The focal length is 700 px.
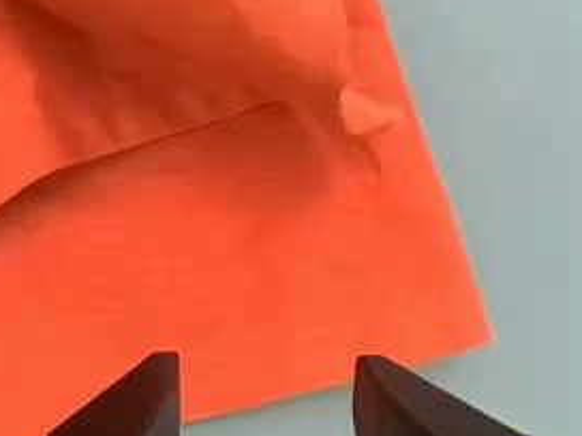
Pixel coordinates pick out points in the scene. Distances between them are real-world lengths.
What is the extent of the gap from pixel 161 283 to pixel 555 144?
125mm

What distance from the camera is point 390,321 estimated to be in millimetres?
192

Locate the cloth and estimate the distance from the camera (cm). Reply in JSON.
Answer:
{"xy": [1, 157], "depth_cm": 17.2}

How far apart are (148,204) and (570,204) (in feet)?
0.403

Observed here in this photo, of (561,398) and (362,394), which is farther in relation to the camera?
(561,398)

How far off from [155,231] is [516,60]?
0.404 feet

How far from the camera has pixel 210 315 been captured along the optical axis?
0.181 meters

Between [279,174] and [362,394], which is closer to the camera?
[362,394]

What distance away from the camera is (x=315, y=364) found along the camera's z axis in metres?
0.185

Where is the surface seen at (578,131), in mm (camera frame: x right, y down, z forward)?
(85, -25, 223)

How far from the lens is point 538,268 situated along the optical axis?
0.673 feet

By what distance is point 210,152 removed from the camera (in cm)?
19.0

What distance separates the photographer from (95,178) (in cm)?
18.1

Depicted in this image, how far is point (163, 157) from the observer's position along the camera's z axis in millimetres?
187

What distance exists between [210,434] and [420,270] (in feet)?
0.242

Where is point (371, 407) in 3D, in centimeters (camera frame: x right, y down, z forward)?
(1.1, 2.6, 9.4)

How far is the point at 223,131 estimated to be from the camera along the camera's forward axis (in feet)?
0.629
